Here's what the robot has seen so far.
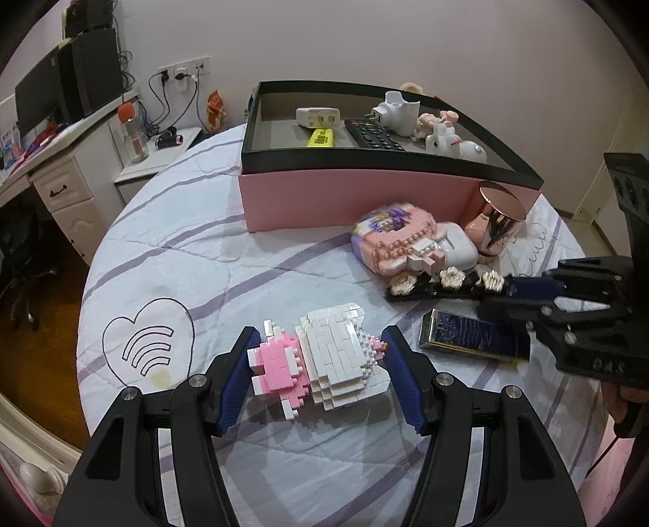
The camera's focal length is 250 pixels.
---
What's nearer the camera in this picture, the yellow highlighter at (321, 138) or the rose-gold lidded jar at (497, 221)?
the rose-gold lidded jar
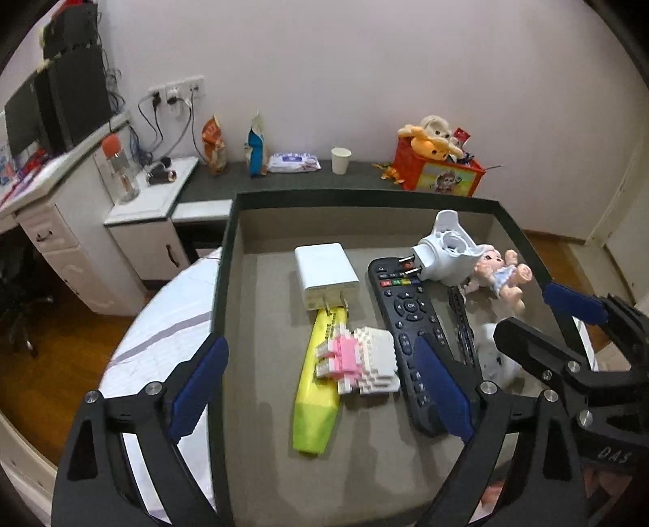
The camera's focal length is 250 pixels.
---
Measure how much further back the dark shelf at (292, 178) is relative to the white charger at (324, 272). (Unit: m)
0.690 meters
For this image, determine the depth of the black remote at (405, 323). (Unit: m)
0.172 meters
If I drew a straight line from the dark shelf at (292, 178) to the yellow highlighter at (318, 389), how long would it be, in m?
0.840 meters
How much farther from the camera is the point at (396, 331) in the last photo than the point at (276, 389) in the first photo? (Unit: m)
0.085 meters
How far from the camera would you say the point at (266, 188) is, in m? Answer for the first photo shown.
0.144 meters
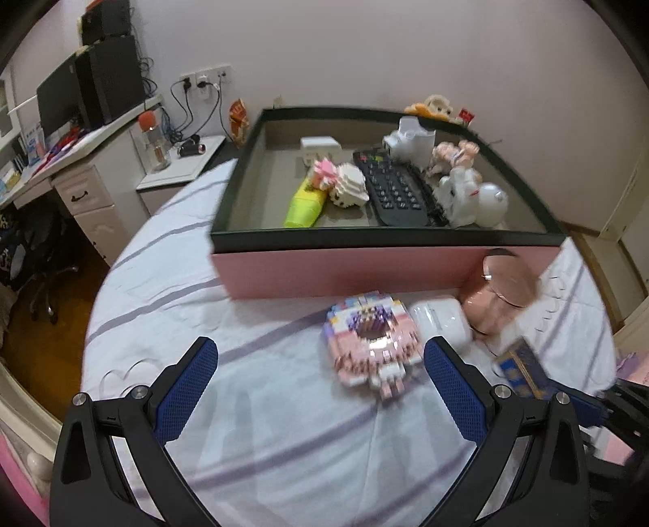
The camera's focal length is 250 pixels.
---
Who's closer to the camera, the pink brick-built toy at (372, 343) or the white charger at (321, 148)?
the pink brick-built toy
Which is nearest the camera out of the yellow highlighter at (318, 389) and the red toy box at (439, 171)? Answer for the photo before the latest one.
the yellow highlighter
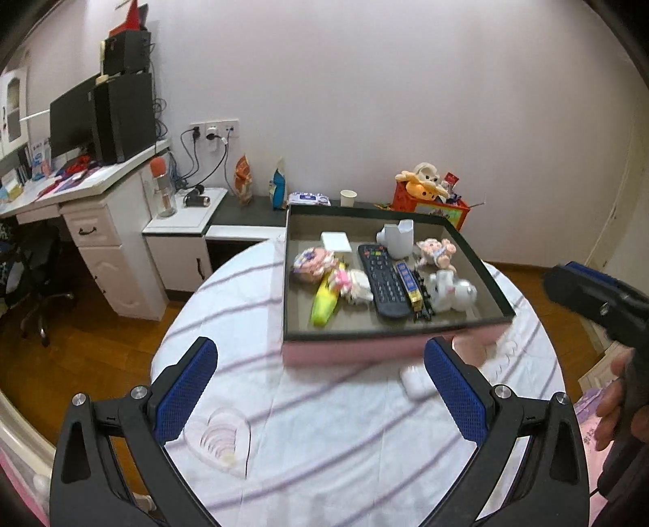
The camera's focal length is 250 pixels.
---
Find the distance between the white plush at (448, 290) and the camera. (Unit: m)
0.284 meters
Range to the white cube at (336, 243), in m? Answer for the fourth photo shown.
0.361 meters
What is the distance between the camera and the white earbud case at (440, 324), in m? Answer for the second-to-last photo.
0.138 meters
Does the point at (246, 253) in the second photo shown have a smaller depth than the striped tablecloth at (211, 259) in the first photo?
no
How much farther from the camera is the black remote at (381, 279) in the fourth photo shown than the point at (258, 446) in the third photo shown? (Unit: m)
0.217 meters
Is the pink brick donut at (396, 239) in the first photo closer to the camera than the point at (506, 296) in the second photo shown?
yes
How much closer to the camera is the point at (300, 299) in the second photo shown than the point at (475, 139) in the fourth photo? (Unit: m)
0.794 meters
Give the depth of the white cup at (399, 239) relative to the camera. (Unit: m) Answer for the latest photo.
0.359 meters
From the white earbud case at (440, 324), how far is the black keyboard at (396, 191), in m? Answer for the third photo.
0.129 meters
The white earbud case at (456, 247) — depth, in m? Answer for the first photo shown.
0.151 meters
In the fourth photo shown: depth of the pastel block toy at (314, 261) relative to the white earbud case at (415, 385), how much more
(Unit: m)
0.097 meters
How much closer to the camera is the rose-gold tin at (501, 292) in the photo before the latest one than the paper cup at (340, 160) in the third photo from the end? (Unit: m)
0.751 meters
